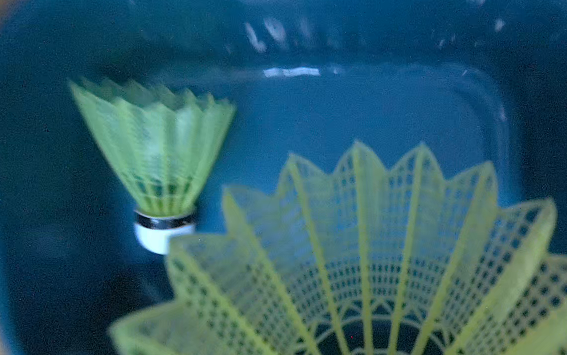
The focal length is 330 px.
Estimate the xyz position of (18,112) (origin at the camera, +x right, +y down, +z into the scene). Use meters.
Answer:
(-0.098, -0.021, 0.158)

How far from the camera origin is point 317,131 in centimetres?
18.9

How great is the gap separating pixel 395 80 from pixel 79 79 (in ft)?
0.487

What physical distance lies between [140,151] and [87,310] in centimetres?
7.5

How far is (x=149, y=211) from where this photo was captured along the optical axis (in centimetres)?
18.0

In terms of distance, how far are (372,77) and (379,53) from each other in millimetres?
11

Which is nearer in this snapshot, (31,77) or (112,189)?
(31,77)

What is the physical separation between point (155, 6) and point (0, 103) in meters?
0.065

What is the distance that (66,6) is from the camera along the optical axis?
0.159 m

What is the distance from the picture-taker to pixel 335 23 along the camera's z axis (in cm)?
15.8

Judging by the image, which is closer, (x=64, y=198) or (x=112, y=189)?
(x=64, y=198)

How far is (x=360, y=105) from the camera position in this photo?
184 mm

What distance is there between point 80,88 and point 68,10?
2.7 cm

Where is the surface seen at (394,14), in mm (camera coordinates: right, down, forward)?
(50, -66, 148)

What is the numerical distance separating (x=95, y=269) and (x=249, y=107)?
4.22 inches

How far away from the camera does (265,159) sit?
19.4cm

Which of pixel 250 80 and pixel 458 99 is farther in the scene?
pixel 250 80

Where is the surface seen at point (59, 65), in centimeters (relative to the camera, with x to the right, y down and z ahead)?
(-8.9, -4.1, 16.9)

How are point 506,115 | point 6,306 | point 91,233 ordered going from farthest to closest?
point 91,233
point 506,115
point 6,306

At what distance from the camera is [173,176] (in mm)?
175

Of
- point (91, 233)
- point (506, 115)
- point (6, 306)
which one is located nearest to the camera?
point (6, 306)

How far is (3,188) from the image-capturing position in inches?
5.96

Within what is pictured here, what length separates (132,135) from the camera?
16.0cm
